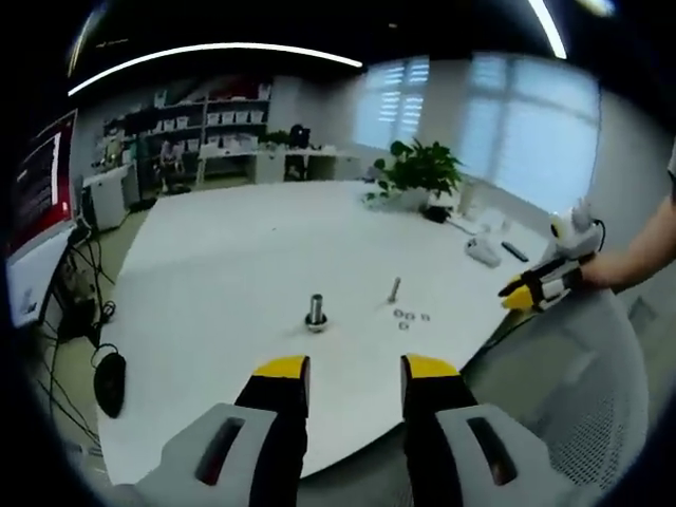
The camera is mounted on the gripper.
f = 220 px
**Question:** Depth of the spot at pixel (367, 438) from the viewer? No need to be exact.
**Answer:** The depth is 21 centimeters.

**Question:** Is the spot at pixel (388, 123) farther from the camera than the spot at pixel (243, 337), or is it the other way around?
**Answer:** That's the spot at pixel (388, 123).

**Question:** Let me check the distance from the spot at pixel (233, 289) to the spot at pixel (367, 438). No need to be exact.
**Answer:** It's about 36 centimeters.

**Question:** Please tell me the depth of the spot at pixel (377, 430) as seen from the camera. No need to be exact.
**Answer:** It's 22 centimeters away.

